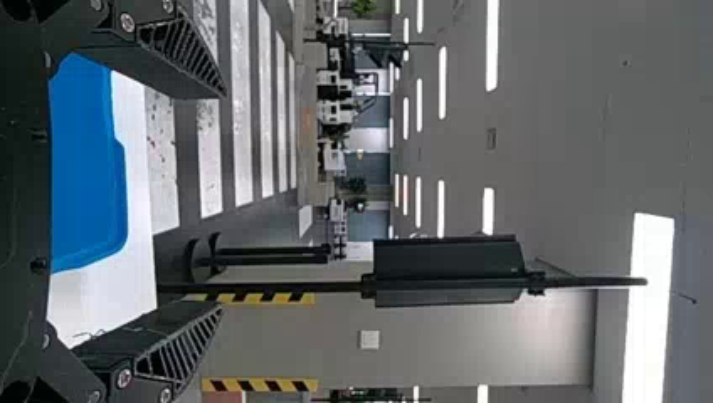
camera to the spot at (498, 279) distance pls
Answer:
1.662 m
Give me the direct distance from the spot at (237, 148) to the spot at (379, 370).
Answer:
2.222 m
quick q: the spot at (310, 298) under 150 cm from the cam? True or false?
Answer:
False
